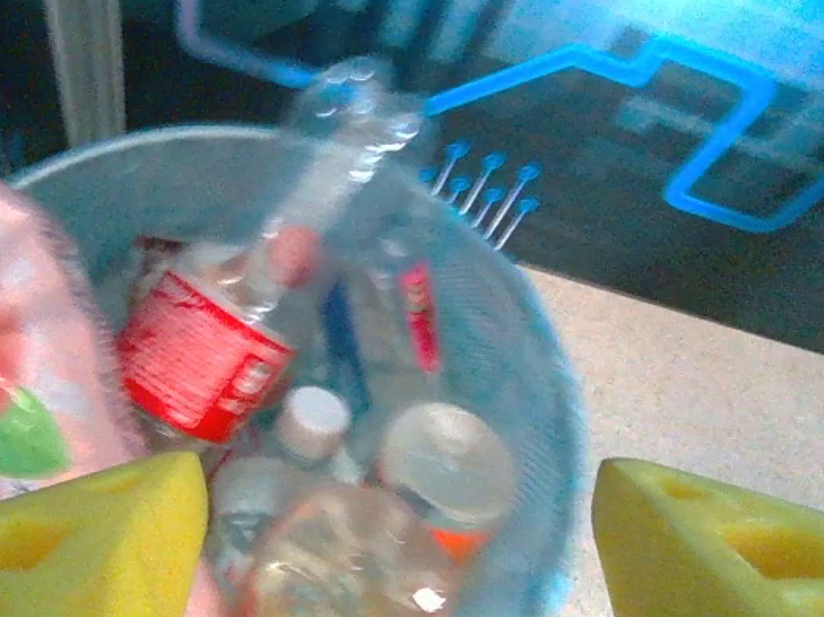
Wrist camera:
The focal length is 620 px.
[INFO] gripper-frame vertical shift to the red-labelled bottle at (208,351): down: 2.3 in
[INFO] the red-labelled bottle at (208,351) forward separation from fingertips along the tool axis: 4.7 in
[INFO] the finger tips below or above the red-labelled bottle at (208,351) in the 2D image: below
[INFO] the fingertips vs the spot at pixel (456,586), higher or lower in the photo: higher
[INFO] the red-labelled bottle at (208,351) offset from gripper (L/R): left: 2.8 in
